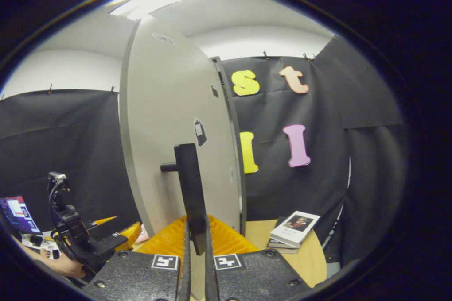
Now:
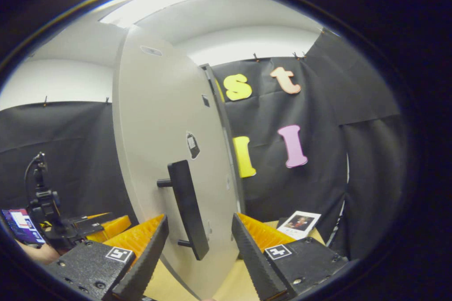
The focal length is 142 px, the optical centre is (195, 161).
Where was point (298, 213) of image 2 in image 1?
[297, 213]
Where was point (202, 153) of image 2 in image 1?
[209, 142]
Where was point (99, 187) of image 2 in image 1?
[99, 176]
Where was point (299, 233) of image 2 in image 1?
[297, 233]
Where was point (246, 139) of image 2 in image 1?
[251, 135]
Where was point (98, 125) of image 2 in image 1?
[102, 113]
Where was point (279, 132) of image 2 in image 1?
[284, 130]
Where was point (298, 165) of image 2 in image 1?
[300, 165]
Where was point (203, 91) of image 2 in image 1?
[212, 81]
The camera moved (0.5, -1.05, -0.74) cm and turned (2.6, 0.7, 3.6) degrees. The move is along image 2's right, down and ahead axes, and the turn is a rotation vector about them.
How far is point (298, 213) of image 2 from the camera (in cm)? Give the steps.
Match in image 1: (297, 213)
Lens distortion: too large to triangulate
Estimated depth: about 54.0 cm
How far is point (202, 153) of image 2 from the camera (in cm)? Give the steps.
Match in image 1: (209, 142)
Lens distortion: small
Without the rotation = (209, 142) rotated by (-2.6, -0.7, -3.6) degrees = (206, 148)
Shift in y = 148 - 153 = -5 px, too small to triangulate
Estimated depth: about 28.4 cm
